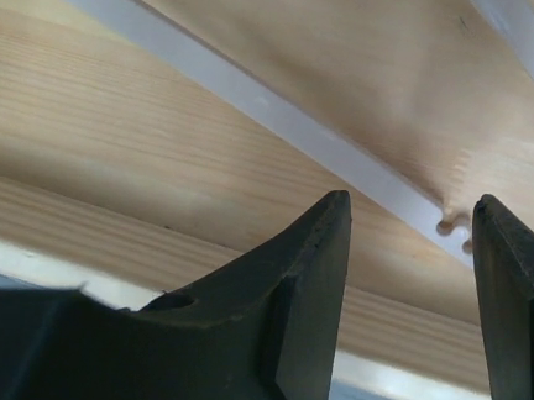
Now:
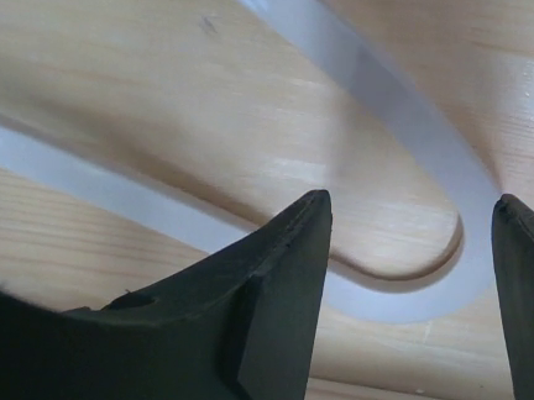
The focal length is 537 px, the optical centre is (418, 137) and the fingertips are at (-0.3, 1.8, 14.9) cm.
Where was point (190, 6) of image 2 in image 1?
[450, 8]
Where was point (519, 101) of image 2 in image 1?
out of view
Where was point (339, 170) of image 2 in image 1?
out of view
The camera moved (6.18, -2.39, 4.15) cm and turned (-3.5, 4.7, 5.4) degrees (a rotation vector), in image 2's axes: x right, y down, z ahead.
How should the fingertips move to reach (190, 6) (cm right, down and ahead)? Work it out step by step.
Same point in image 1: (450, 8)
Lens distortion: small
Without the rotation = (450, 8) rotated by (3.5, -4.7, -5.4) degrees = (392, -28)
Shift in x = 392 - 190 = 202 px
Pixels from centre = 392 - 418 = -26 px
Depth = (focal length * move right - pixels from centre * move ahead) / shift = (537 * 6.18 - (-26) * 4.15) / 202 = (3318.66 - (-107.9)) / 202 = 3426.56 / 202 = 17.0 cm
Right of the camera = (x - centre x) * depth / focal length = (190 - 418) * 17.0 / 537 = -7.2 cm
Down from the camera = (y - centre y) * depth / focal length = (6 - 137) * 17.0 / 537 = -4.1 cm
From the fingertips = (right, down, depth) - fingertips = (-7.2, -4.1, 17.0) - (-0.3, 1.8, 14.9) = (-6.9, -5.9, 2.1) cm
Between the fingers? no
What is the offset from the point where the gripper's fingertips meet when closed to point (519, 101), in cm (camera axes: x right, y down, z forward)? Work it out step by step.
Same point in image 1: out of view, so can't triangulate
Estimated depth ≈ 18.1 cm
Right of the camera = (x - centre x) * depth / focal length = (519 - 418) * 18.1 / 537 = 3.4 cm
Down from the camera = (y - centre y) * depth / focal length = (101 - 137) * 18.1 / 537 = -1.2 cm
From the fingertips = (right, down, depth) - fingertips = (3.4, -1.2, 18.1) - (-0.3, 1.8, 14.9) = (3.7, -3.0, 3.2) cm
Between the fingers? no
